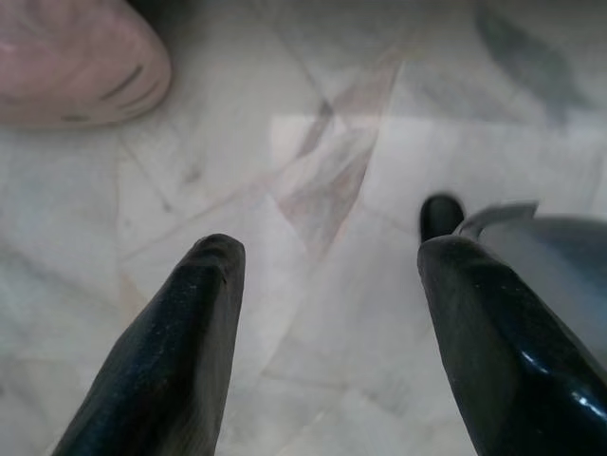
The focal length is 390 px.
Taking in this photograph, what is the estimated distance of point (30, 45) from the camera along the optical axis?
0.391m

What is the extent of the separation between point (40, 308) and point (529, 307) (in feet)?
3.082

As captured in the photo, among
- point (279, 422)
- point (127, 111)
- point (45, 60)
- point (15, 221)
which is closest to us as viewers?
point (45, 60)

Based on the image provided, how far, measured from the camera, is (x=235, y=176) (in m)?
0.644

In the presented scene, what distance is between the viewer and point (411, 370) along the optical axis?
0.621m

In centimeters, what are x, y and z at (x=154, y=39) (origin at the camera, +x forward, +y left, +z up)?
(52.0, 20.8, 25.6)

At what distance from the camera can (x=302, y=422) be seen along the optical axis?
25.58 inches

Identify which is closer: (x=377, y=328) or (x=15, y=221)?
(x=377, y=328)

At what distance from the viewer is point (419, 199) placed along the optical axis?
0.607 m

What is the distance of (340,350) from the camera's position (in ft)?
2.074

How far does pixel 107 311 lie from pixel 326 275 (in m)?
0.432

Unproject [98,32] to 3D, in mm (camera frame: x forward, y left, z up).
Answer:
(427, 233, 218)

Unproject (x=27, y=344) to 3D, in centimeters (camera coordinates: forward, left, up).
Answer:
(80.9, 59.3, -24.9)

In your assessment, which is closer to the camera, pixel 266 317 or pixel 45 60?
pixel 45 60

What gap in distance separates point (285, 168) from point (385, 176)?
6.39 inches

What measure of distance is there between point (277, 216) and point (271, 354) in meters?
0.234

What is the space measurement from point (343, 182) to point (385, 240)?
0.377 ft

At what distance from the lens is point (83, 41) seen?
41.8 cm

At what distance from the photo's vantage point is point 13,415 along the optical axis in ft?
2.744

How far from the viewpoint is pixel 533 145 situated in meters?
0.584

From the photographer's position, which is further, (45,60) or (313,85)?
(313,85)

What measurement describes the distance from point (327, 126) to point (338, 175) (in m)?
0.080

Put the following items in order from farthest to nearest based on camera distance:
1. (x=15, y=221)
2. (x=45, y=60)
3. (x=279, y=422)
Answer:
(x=15, y=221) > (x=279, y=422) > (x=45, y=60)
